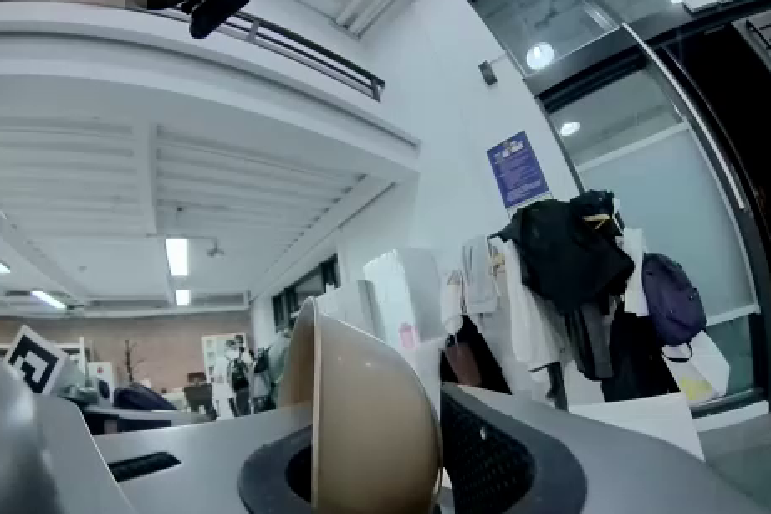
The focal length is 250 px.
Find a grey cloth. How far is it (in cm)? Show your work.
Position in the image: (480, 292)
Endpoints: (477, 236), (481, 313)
Span in pixels = √((481 − 477)² + (313 − 236)²) = 77 px
Real span ≈ 42.9 cm
Distance from the camera = focal length × real span ÷ span in pixels = 250 × 42.9 ÷ 77 = 139.3 cm
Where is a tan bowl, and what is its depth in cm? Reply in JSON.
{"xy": [377, 446], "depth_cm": 7.6}
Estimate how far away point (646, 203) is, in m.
1.225
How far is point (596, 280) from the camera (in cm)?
85.0
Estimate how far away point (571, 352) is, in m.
1.166
